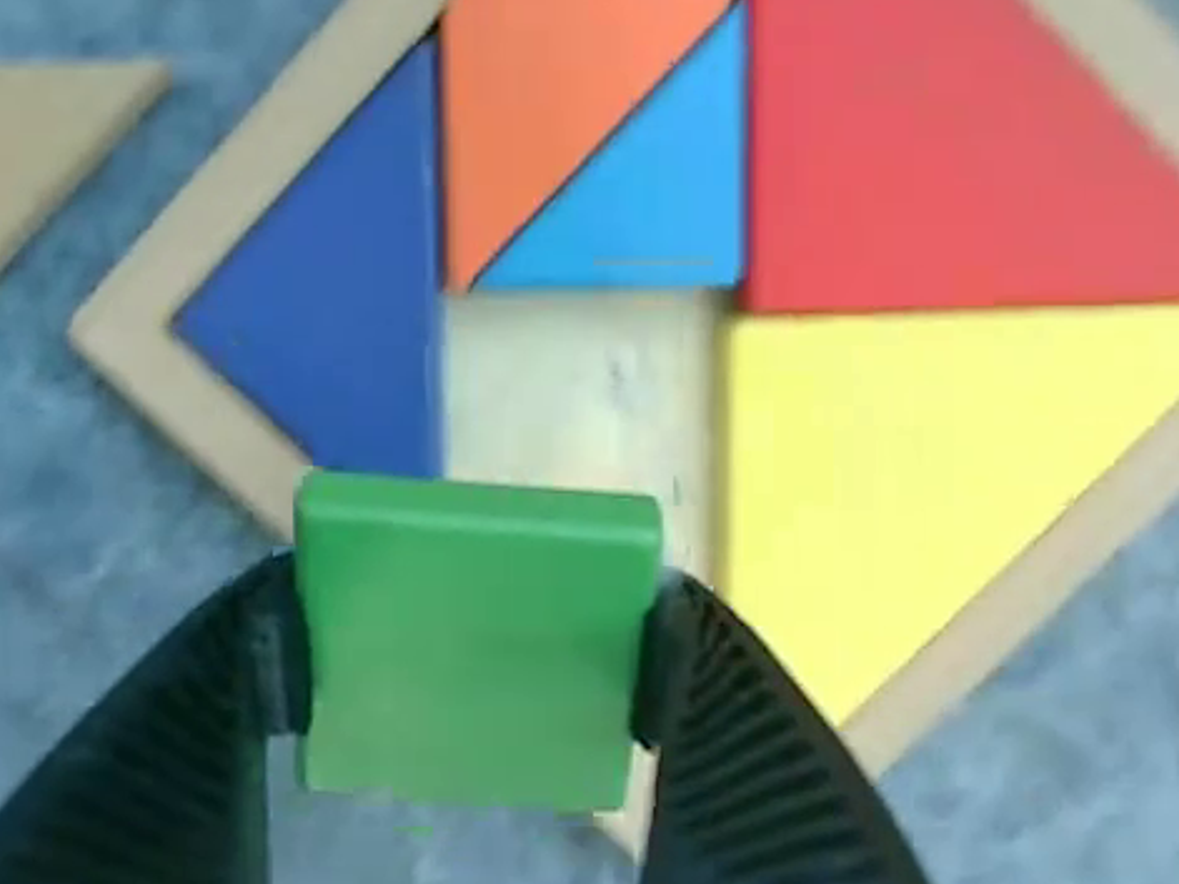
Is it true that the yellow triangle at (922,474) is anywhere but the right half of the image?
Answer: No
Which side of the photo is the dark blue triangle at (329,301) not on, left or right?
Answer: Right
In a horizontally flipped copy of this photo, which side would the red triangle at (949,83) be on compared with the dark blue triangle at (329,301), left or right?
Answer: Left
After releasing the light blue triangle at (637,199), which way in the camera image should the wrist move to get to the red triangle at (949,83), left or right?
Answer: Right
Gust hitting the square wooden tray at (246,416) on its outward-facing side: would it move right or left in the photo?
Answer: Right
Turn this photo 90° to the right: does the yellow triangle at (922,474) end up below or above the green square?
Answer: Below
